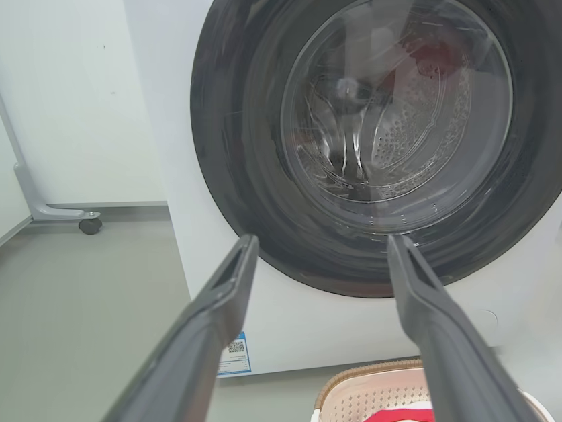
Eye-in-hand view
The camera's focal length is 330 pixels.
Q1. I want to know how far the surface at (x=17, y=155) is from the camera. Answer in cm. Just the number.
A1. 127.3

Q2. The surface at (x=482, y=284) — depth (cm)? Just the number.
A2. 53.8

Q3. Pick the nearer of the surface at (x=327, y=324) and the surface at (x=515, y=205).
A3. surface at (x=515, y=205)

Q4. Measured from the camera, is the surface at (x=311, y=183) farther than the surface at (x=232, y=97)?
A4. yes

Q5. How far is the surface at (x=174, y=89) from me, looking through this camera (cm)? Just the number.
A5. 41.3

